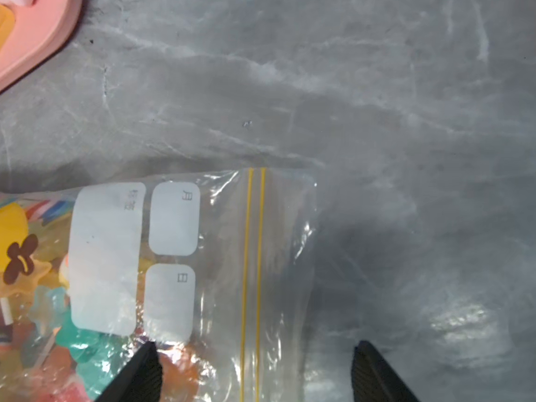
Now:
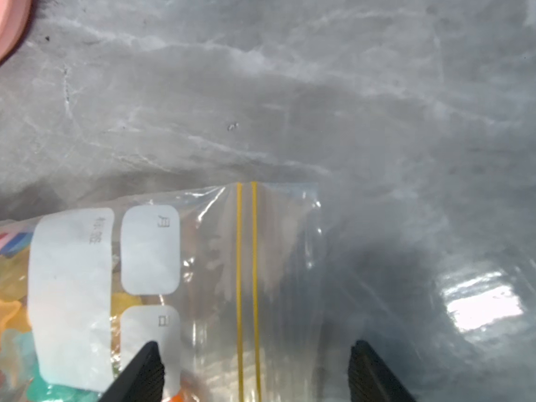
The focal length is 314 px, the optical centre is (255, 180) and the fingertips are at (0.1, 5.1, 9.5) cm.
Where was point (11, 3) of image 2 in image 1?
[67, 10]
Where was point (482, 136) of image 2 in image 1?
[444, 141]
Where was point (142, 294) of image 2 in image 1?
[165, 254]
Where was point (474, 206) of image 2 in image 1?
[436, 196]
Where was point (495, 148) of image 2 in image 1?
[453, 151]
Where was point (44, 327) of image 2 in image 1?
[79, 279]
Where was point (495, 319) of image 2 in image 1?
[449, 287]
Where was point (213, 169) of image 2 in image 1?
[228, 158]
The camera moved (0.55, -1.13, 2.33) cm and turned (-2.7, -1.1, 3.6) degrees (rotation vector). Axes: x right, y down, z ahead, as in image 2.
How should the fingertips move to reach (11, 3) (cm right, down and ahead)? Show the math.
Match in image 1: (67, 10)
Lens distortion: small
Without the rotation = (67, 10) rotated by (2.7, 1.1, -3.6) degrees = (59, 5)
Disparity in x = 59 - 11 = 48 px
Pixels from centre = 59 - 255 = -196 px
Depth = (focal length * move right - pixels from centre * move ahead) / disparity = (314 * 0.55 - (-196) * 2.33) / 48 = (172.7 - (-456.68)) / 48 = 629.38 / 48 = 13.1 cm
Right of the camera ≈ -10.2 cm
Down from the camera ≈ -6.9 cm
Offset = (right, down, depth) - fingertips = (-10.2, -6.9, 13.1) - (0.1, 5.1, 9.5) = (-10.3, -12.0, 3.6) cm
Would closing now pinch that exact spot? no
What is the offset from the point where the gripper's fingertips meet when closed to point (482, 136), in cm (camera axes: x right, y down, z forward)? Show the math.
Match in image 1: (444, 141)
Lens distortion: small
Without the rotation = (444, 141) rotated by (2.7, 1.1, -3.6) degrees = (450, 113)
Disparity in x = 450 - 482 = -32 px
Pixels from centre = 450 - 255 = 195 px
Depth = (focal length * move right - pixels from centre * move ahead) / disparity = (314 * 0.55 - 195 * 2.33) / (-32) = (172.7 - 454.35) / (-32) = -281.65 / (-32) = 8.8 cm
Right of the camera = (x - centre x) * depth / focal length = (482 - 255) * 8.8 / 314 = 6.4 cm
Down from the camera = (y - centre y) * depth / focal length = (136 - 180) * 8.8 / 314 = -1.2 cm
Offset = (right, down, depth) - fingertips = (6.4, -1.2, 8.8) - (0.1, 5.1, 9.5) = (6.3, -6.3, -0.7) cm
Would closing now pinch that exact spot? no
